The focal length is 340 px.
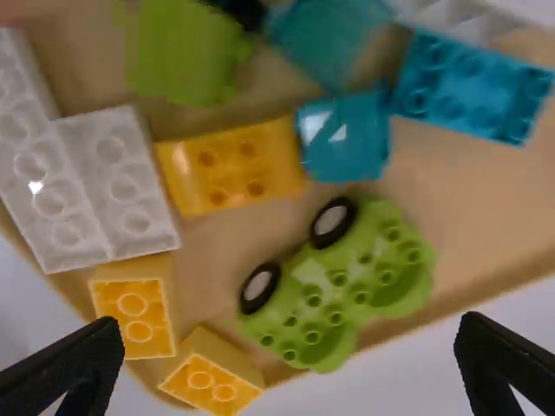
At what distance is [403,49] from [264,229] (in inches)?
4.18

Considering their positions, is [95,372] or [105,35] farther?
[105,35]

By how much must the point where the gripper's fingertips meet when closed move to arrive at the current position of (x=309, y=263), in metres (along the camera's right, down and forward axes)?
(0.011, -0.009, 0.071)

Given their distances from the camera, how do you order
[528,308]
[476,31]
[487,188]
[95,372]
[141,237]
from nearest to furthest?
[95,372] < [476,31] < [141,237] < [487,188] < [528,308]

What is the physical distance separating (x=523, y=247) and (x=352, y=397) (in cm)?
15.1

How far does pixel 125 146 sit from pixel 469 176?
171 mm

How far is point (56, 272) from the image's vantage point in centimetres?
16.2

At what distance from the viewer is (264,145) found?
13.9 cm

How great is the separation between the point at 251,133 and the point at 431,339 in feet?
0.609

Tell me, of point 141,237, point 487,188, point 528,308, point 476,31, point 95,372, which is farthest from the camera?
point 528,308

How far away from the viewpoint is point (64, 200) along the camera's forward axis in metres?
0.150

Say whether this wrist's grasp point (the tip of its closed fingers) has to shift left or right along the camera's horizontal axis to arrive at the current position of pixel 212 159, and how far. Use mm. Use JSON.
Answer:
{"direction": "left", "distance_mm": 30}

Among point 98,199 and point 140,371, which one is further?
point 140,371

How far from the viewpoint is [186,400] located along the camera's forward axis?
19.6cm

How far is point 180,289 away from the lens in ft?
0.617

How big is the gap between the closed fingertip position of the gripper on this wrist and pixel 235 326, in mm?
116

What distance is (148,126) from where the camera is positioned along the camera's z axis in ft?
0.499

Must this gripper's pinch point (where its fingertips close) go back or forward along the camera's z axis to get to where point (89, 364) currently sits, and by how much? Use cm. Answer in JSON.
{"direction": "back", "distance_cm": 1.8}

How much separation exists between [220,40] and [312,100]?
50mm

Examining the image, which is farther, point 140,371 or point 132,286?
point 140,371

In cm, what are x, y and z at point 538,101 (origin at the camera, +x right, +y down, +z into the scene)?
(10.3, -4.4, 13.5)

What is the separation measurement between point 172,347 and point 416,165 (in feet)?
0.526

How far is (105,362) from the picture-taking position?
8.4 centimetres

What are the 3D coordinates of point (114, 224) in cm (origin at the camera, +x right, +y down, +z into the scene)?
(-8.0, 0.6, 15.7)

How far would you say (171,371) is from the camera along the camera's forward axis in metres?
0.186

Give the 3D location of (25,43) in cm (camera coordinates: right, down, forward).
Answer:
(-10.3, -6.6, 13.3)

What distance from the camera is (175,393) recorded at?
0.193 m
